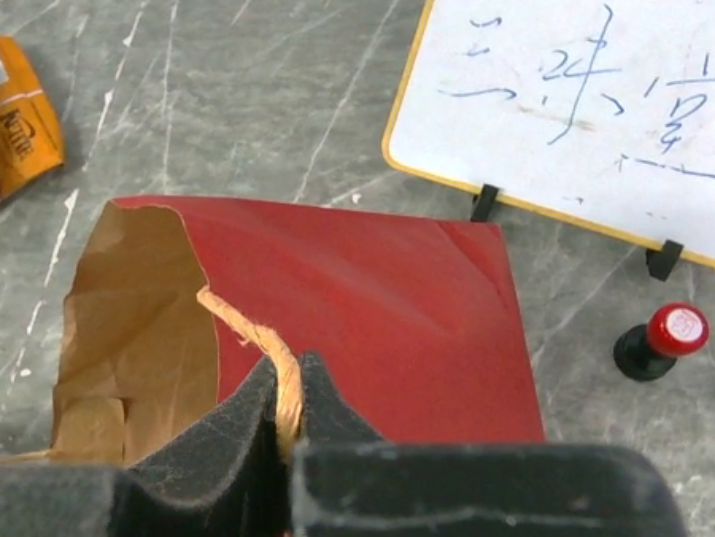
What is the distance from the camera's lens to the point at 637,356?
0.474 meters

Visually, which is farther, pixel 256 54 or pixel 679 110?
pixel 256 54

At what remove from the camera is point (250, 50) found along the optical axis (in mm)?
632

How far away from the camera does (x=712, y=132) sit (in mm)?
490

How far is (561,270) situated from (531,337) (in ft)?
0.215

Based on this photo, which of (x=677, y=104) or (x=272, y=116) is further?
(x=272, y=116)

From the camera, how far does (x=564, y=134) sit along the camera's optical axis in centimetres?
51.1

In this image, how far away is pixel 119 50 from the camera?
25.02 inches

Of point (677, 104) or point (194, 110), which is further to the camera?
point (194, 110)

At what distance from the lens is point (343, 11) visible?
2.134ft

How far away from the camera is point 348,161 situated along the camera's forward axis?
575 millimetres

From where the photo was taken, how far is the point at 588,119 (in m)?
0.506

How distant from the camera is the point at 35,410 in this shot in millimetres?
479

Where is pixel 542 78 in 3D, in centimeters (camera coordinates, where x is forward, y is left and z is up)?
(51.1, -14.7, 15.1)

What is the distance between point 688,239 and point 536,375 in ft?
0.523

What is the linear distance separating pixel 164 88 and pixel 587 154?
398mm

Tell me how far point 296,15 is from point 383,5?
3.58 inches

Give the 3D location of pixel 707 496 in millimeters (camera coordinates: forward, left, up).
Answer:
(453, -249, -163)

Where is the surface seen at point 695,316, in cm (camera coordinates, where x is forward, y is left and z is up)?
(43.1, -22.6, -3.3)

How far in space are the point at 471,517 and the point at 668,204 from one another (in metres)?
0.526

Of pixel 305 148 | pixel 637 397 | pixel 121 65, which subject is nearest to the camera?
pixel 637 397

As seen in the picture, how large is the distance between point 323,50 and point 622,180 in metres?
0.311

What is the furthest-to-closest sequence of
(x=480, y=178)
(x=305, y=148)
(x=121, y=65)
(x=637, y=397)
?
(x=121, y=65) → (x=305, y=148) → (x=480, y=178) → (x=637, y=397)
